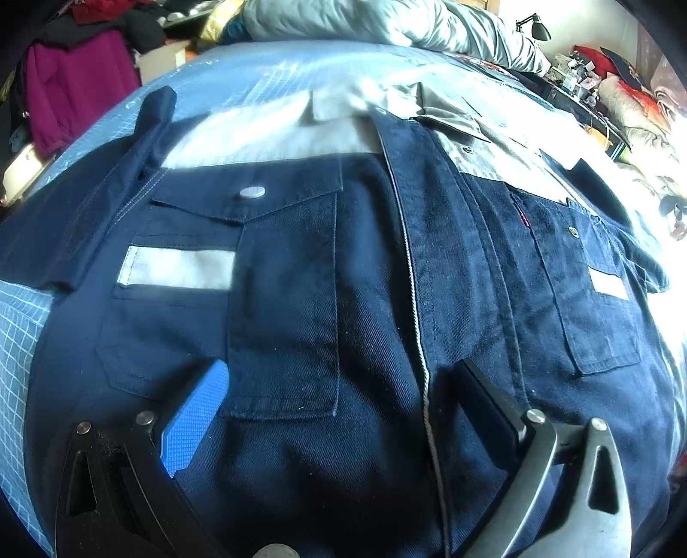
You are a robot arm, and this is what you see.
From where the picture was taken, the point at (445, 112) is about 24.9 centimetres away.
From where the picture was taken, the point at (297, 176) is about 15.9 centimetres away.
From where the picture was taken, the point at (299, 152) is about 17.6 centimetres away.
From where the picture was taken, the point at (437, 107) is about 27.3 centimetres away.
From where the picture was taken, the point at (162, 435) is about 5.4 centimetres away.
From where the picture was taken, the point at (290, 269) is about 12.3 centimetres away.
